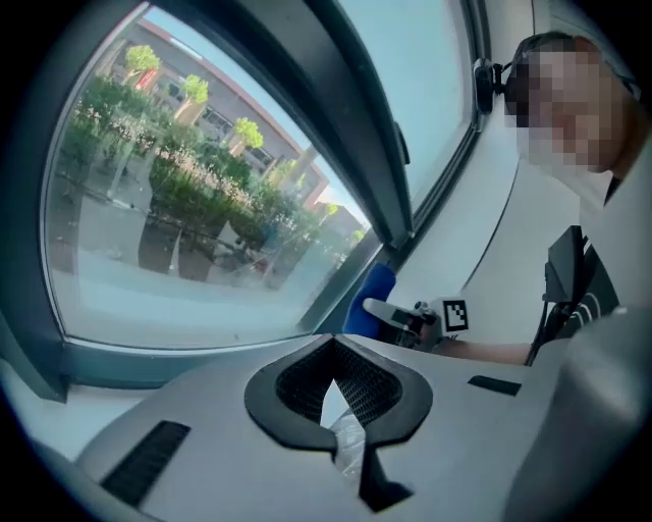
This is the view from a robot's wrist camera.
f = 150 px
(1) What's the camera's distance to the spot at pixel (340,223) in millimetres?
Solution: Close to 501 millimetres.
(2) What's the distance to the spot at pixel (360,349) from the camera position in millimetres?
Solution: Approximately 82 millimetres.
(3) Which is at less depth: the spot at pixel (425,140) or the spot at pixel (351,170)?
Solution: The spot at pixel (351,170) is closer to the camera.
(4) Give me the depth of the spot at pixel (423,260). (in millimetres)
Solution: 593 millimetres, roughly.
